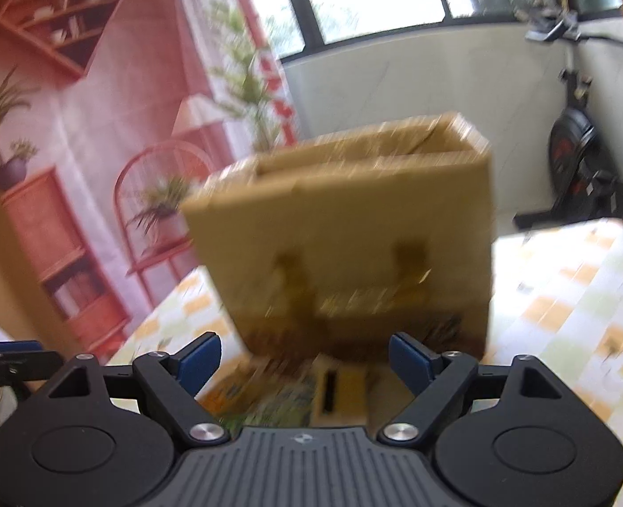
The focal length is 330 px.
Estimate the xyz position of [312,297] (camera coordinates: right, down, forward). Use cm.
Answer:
(0.1, 4.4, 32.9)

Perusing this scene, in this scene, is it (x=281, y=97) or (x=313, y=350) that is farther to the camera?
(x=281, y=97)

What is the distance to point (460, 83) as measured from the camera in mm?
1359

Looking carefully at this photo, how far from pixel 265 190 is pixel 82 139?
0.91 metres

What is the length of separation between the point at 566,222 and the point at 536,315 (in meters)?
1.34

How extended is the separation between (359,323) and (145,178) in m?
0.96

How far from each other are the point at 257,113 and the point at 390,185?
4.003ft

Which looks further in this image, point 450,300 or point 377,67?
point 377,67

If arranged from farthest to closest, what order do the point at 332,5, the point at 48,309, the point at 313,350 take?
the point at 332,5 > the point at 48,309 > the point at 313,350

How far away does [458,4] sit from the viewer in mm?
1256

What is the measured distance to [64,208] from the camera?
31.70 inches

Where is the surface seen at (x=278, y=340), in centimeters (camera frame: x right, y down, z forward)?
(-3.9, 10.3, 38.3)

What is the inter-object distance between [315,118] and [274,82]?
0.35m

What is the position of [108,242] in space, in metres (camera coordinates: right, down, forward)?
(-0.656, -0.038, 0.930)

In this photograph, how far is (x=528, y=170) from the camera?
1.46 m

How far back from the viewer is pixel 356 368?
0.32 metres

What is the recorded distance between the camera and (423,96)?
4.736ft

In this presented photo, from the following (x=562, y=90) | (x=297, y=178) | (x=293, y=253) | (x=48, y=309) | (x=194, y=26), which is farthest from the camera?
(x=562, y=90)

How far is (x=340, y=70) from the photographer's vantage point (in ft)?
4.86

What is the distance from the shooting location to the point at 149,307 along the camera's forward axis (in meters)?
1.06

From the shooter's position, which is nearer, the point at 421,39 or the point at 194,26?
the point at 194,26

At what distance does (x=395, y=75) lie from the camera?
142.5cm

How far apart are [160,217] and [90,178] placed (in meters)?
0.29
